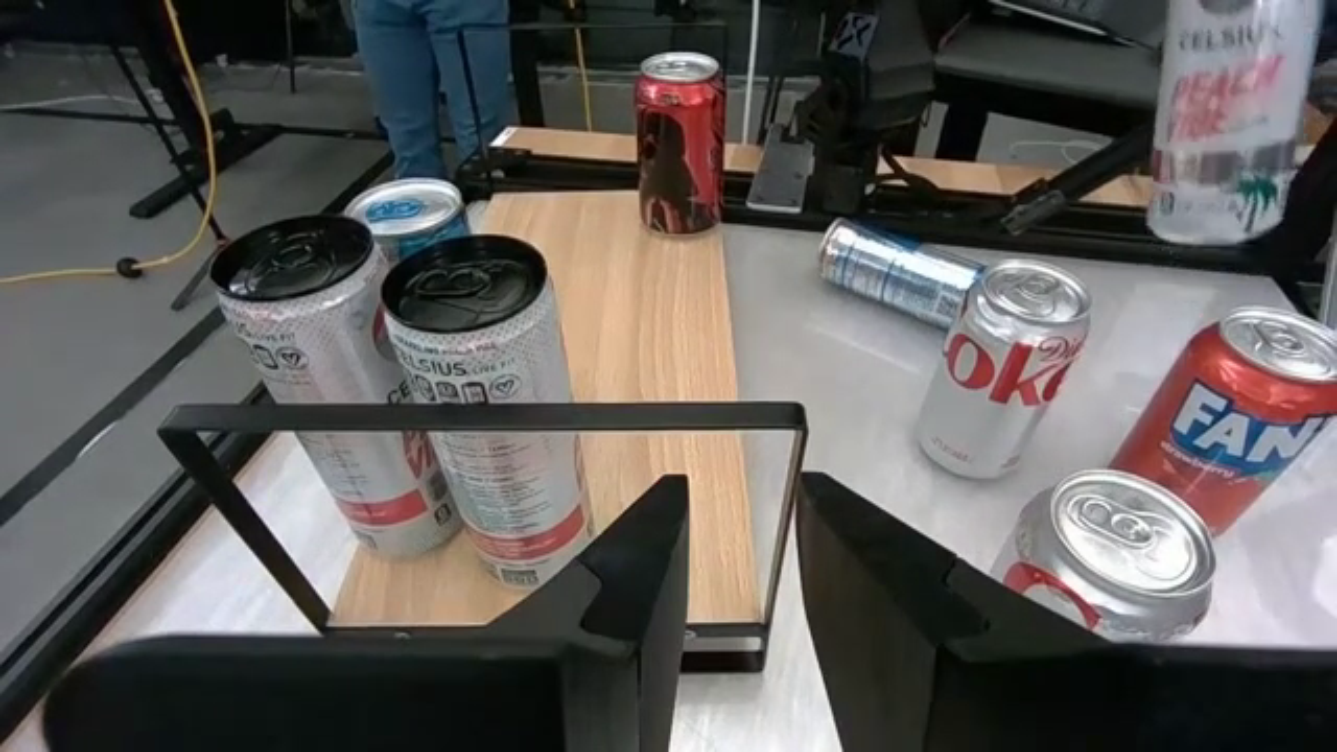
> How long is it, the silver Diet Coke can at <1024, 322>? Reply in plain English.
It's 127 millimeters long.
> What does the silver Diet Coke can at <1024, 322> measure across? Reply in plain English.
It's about 61 millimeters across.
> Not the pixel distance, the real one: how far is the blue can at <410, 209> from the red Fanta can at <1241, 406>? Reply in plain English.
Straight line: 394 millimeters.
